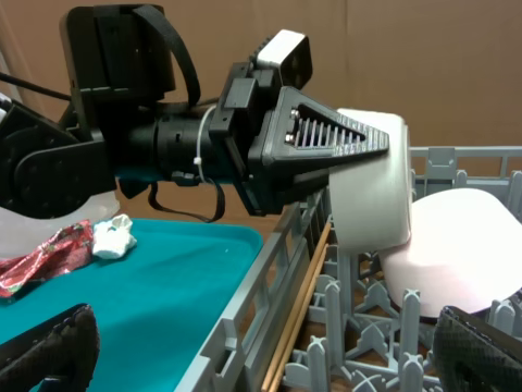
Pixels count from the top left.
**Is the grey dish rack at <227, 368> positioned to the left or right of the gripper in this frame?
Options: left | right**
left

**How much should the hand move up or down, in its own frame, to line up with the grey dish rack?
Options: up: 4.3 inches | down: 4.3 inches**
down: 4.3 inches

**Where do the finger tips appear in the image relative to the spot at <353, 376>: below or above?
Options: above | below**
above

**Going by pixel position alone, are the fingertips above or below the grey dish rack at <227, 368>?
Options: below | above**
above

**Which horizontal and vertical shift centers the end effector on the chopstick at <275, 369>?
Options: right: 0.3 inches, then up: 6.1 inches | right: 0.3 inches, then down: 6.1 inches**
right: 0.3 inches, then down: 6.1 inches

